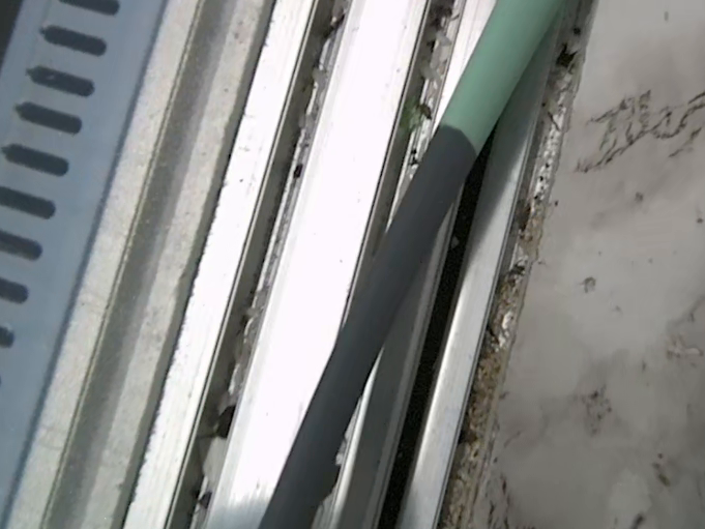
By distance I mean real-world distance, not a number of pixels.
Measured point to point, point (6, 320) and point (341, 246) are 90 mm apart.
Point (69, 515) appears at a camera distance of 195 mm.
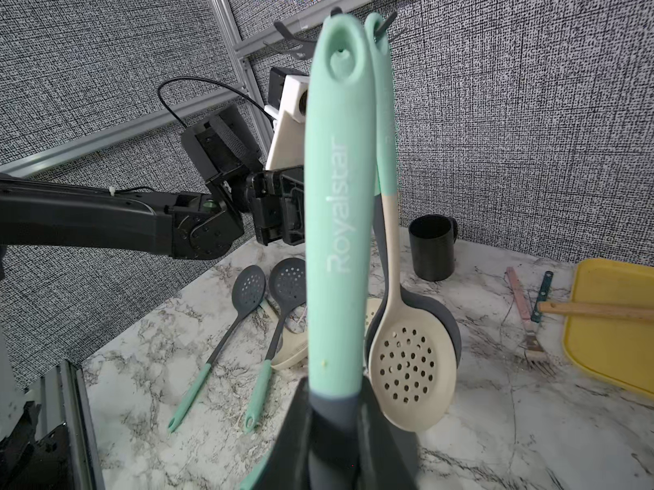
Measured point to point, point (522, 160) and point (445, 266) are 224 mm apart.
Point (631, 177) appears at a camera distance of 396 mm.
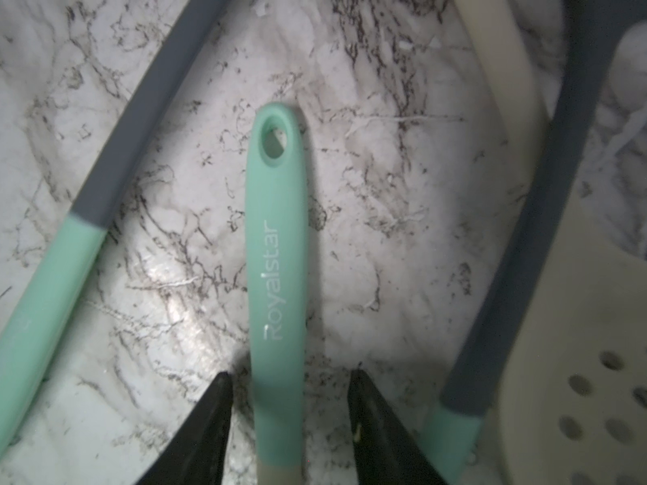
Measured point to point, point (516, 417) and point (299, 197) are 99 mm apart.
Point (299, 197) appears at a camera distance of 84 mm.
